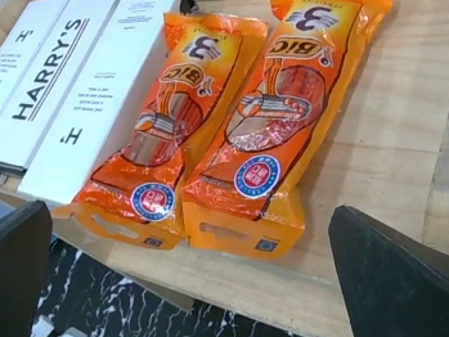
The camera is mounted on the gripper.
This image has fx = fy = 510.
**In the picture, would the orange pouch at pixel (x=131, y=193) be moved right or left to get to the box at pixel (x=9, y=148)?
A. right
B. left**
B.

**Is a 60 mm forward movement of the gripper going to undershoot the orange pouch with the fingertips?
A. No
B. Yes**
B.

